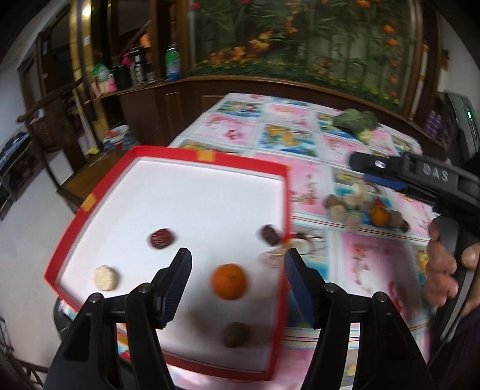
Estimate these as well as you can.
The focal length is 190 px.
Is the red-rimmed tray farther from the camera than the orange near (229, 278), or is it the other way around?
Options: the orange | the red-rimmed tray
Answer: the red-rimmed tray
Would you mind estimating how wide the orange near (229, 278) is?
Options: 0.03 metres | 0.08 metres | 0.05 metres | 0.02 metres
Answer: 0.03 metres
